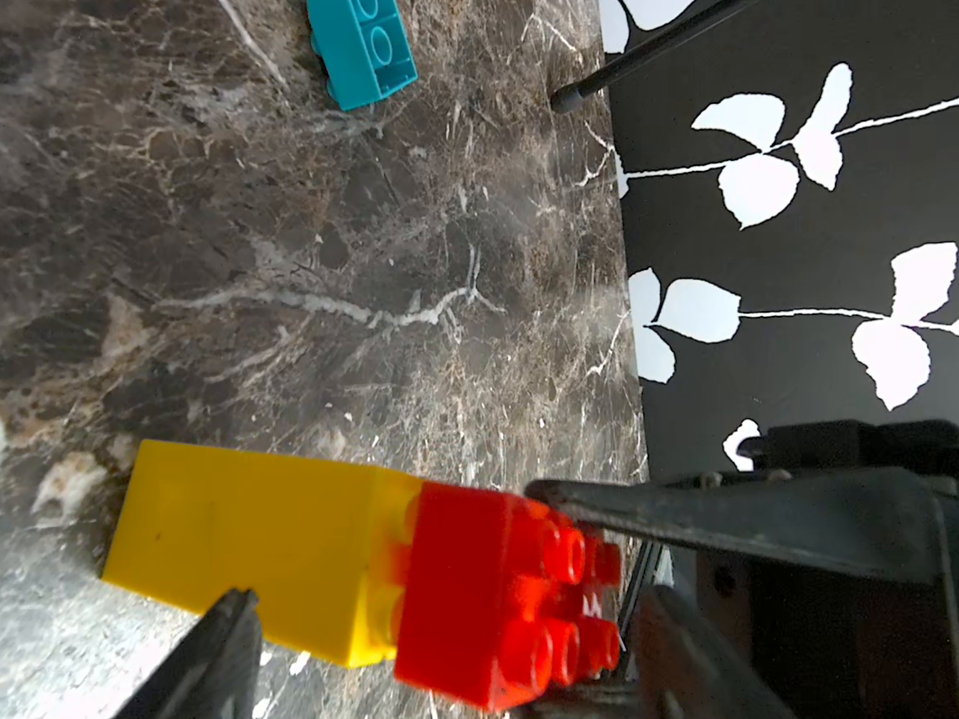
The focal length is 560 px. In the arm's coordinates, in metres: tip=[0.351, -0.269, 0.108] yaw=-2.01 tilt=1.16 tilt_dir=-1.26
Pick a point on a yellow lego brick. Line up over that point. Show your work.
Yellow lego brick: at (288, 527)
Where the gripper would land: (440, 610)
Gap right in the picture ≈ -0.004 m
Gap up in the picture ≈ 0.010 m
Picture right, in the arm's axes = (cos(yaw), sin(yaw)) = (cos(-2.01), sin(-2.01)) = (-0.425, -0.905)
Picture up, in the arm's axes = (-sin(yaw), cos(yaw)) = (0.905, -0.425)
Move = gap right · picture right + gap up · picture up = -0.004 · (-0.425, -0.905) + 0.010 · (0.905, -0.425) = (0.011, -0.001) m
New position = tip + move = (0.351, -0.269) + (0.011, -0.001) = (0.362, -0.270) m
Distance to move = √(0.011² + (-0.001)²) = 0.011 m
Lined up to begin with (within 0.02 m)? 0.011 < 0.02, so yes
